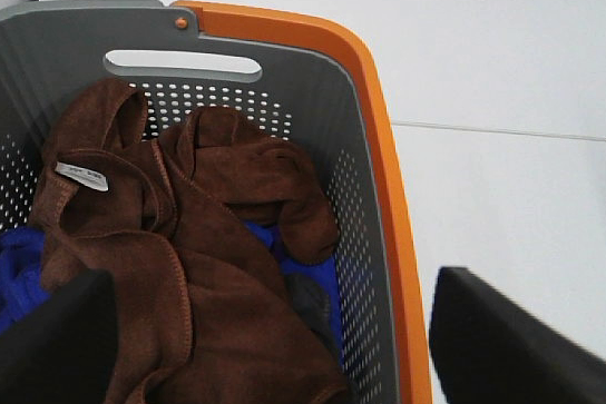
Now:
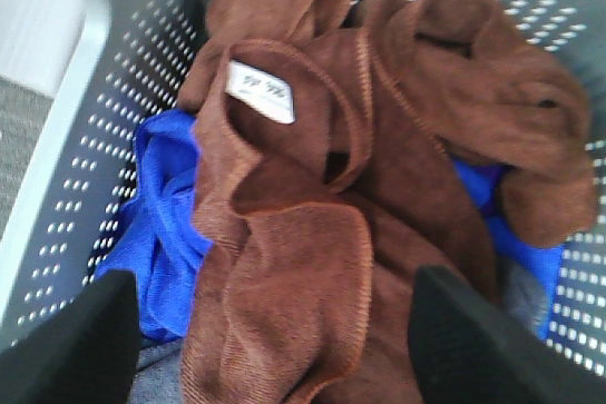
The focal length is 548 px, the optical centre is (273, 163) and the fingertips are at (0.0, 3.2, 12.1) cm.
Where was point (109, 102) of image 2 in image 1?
out of view
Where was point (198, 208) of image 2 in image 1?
[44, 269]
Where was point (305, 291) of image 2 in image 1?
[135, 305]
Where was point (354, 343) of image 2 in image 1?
[183, 341]
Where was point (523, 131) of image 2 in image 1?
[265, 173]
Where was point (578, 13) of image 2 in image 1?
[282, 106]
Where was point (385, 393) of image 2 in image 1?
[216, 383]
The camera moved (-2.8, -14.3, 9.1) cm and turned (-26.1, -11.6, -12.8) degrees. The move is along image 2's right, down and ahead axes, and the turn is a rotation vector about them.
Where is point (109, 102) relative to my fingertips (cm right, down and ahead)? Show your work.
Match in image 1: out of view, so can't triangulate
Depth by eye ≈ 25.6 cm
Right of the camera = (x − centre x) × depth ÷ focal length = (109 − 273) × 25.6 ÷ 548 = -7.7 cm
Down from the camera = (y − centre y) × depth ÷ focal length = (102 − 163) × 25.6 ÷ 548 = -2.8 cm
From the fingertips = (right, down, depth) − fingertips = (-7.7, -2.8, 25.6) − (0.0, 3.2, 12.1) = (-7.7, -6.0, 13.5) cm
Is that point where the fingertips would close? no
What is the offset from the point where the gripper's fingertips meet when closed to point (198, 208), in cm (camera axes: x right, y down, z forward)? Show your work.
Match in image 1: (44, 269)
Lens distortion: small
Corrected for the turn = (44, 269) rotated by (26.1, 11.6, 12.8) degrees = (172, -24)
Parallax in y = -24 − 208 = -232 px
Pixels from centre = -24 − 163 = -187 px
Depth = (focal length × move down − pixels from centre × move ahead) ÷ parallax = (548 × (-14.3) − (-187) × 9.1) ÷ (-232) = (-7836.4 − (-1701.7)) ÷ (-232) = -6134.7 ÷ (-232) = 26.4 cm
Right of the camera = (x − centre x) × depth ÷ focal length = (198 − 273) × 26.4 ÷ 548 = -3.6 cm
Down from the camera = (y − centre y) × depth ÷ focal length = (208 − 163) × 26.4 ÷ 548 = 2.2 cm
From the fingertips = (right, down, depth) − fingertips = (-3.6, 2.2, 26.4) − (0.0, 3.2, 12.1) = (-3.6, -1.0, 14.3) cm
Is that point where the fingertips would close? no
